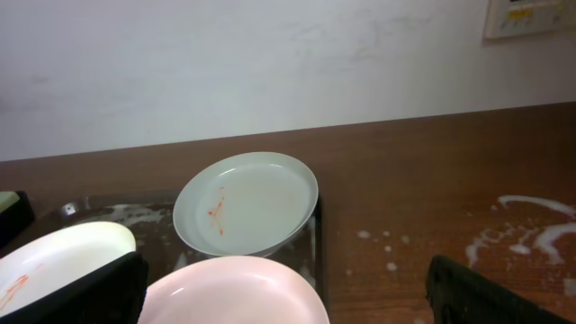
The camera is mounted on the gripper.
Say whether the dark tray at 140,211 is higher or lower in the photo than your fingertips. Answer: Higher.
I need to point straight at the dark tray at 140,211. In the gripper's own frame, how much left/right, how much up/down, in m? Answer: 0.217 meters to the left and 0.176 meters down.
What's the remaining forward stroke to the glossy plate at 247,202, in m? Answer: Approximately 0.267 meters.
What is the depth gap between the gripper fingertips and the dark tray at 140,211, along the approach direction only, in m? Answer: Approximately 0.290 meters.
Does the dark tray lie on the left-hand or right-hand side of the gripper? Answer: Left.
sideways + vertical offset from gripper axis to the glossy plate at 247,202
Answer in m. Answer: 0.054 meters to the left and 0.145 meters down.
